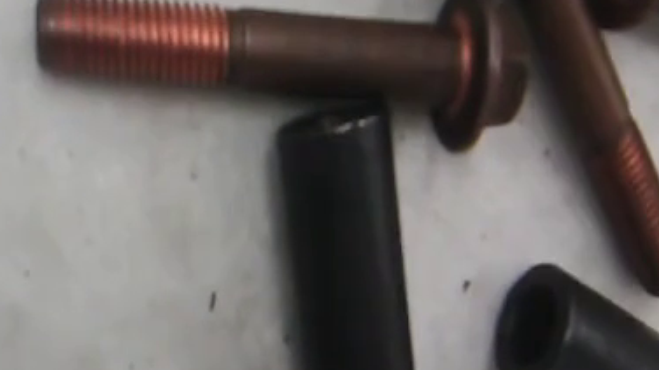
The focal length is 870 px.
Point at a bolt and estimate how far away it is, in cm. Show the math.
Pixel: (458, 65)
Endpoints: (92, 75), (527, 63)
Apparent span = √((527 − 92)² + (75 − 63)²) = 435 px
Physical span ≈ 5.5 cm
Depth = focal length × physical span / apparent span = 870 × 5.5 / 435 = 11.0 cm
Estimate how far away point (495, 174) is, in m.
0.128
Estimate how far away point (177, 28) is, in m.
0.106
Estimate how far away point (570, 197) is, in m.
0.133
